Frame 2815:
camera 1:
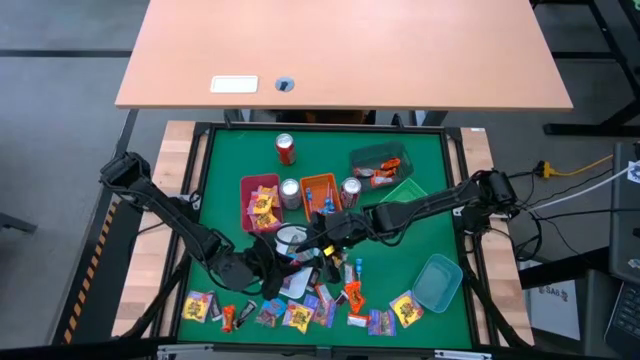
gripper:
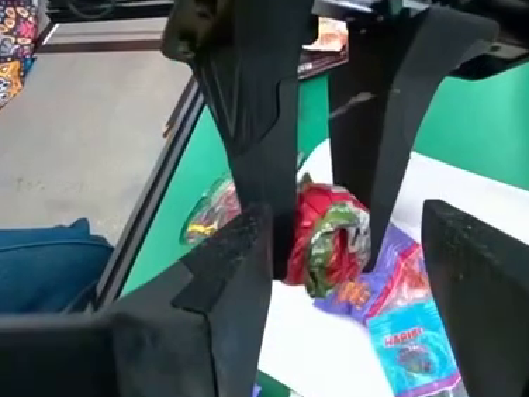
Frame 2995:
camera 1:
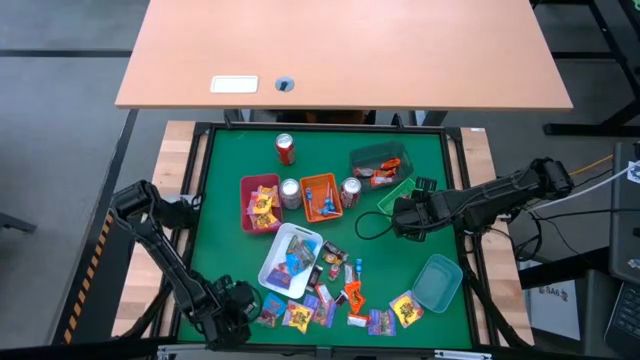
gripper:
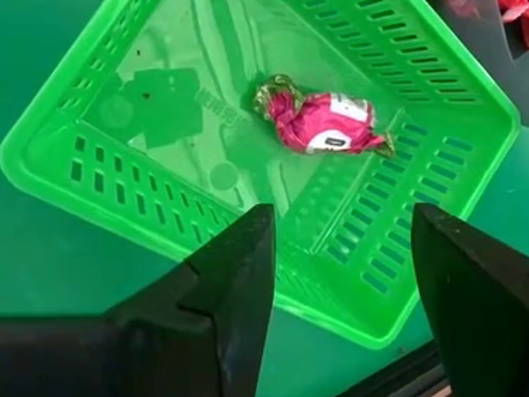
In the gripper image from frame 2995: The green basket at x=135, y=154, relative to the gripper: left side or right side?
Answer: Left.
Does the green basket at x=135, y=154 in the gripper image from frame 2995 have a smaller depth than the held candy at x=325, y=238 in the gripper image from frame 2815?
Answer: No.
